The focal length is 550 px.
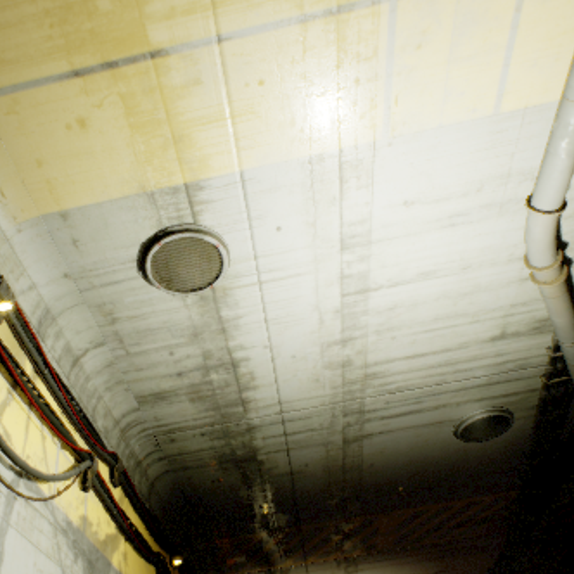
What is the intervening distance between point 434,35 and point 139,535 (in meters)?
6.14

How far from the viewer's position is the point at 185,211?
484cm

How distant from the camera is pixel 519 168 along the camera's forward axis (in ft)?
17.3

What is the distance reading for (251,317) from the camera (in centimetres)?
592

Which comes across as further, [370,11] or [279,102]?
[279,102]

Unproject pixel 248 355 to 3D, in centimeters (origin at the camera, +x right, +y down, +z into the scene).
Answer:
(-48, 81, 635)

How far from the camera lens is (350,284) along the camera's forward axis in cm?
586

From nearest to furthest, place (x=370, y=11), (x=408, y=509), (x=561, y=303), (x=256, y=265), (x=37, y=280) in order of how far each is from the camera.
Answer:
(x=370, y=11), (x=37, y=280), (x=256, y=265), (x=561, y=303), (x=408, y=509)

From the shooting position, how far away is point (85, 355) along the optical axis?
18.7 feet

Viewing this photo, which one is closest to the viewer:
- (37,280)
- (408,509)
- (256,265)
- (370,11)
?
(370,11)

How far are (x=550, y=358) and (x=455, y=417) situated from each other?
1.56m

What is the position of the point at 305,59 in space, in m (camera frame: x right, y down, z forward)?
(0.09, -1.60, 4.18)

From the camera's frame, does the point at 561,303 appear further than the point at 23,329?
Yes

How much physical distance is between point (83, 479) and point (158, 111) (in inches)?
138

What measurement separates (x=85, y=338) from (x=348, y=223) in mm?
2896

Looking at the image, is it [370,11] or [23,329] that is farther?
[23,329]

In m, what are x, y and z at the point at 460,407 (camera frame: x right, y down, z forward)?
(2.35, 1.71, 7.98)

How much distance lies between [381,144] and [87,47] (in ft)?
7.84

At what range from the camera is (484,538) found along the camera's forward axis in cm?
1199

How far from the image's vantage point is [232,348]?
6210 millimetres

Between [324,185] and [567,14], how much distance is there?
2.00 meters

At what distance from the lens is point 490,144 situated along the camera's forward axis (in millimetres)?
5033

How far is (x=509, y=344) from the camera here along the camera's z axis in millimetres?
7126
